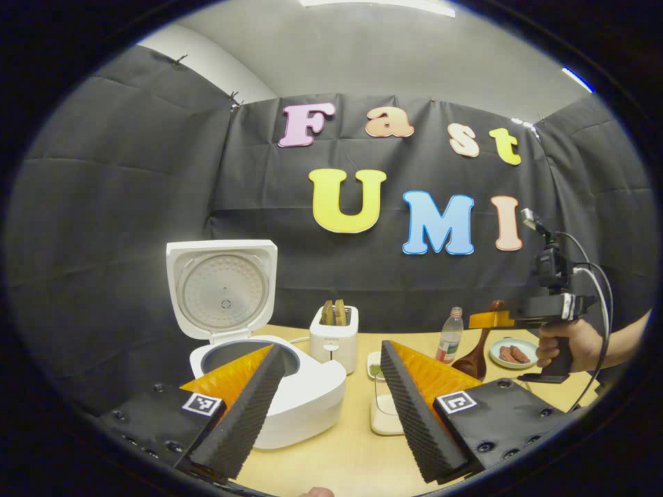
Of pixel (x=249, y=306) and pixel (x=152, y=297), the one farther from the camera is pixel (x=152, y=297).
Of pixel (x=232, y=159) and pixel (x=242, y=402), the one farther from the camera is pixel (x=232, y=159).
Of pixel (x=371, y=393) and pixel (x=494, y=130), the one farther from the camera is pixel (x=494, y=130).
